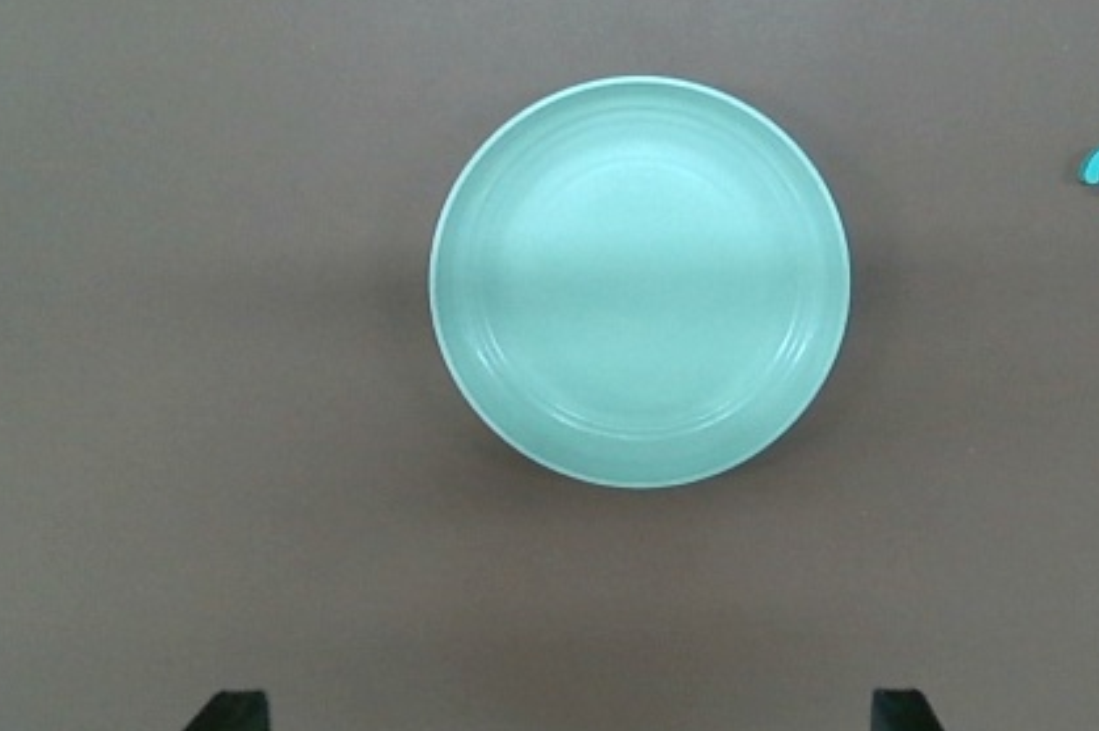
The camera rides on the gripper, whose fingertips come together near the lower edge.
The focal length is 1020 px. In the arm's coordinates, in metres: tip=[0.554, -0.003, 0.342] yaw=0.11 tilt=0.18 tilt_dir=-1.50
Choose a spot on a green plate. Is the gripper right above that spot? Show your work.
Green plate: at (643, 265)
Where the gripper would land: (620, 266)
Gap right in the picture ≈ 0.011 m
Gap up in the picture ≈ 0.001 m
Picture right, in the arm's axes = (cos(yaw), sin(yaw)) = (cos(0.11), sin(0.11)) = (0.994, 0.110)
Picture up, in the arm's axes = (-sin(yaw), cos(yaw)) = (-0.110, 0.994)
Move = gap right · picture right + gap up · picture up = 0.011 · (0.994, 0.110) + 0.001 · (-0.110, 0.994) = (0.011, 0.002) m
Goal = tip + move = (0.554, -0.003) + (0.011, 0.002) = (0.565, -0.001) m
Distance to move = √(0.011² + 0.002²) = 0.011 m
Lined up (within 0.02 m)? 0.011 < 0.02, so yes
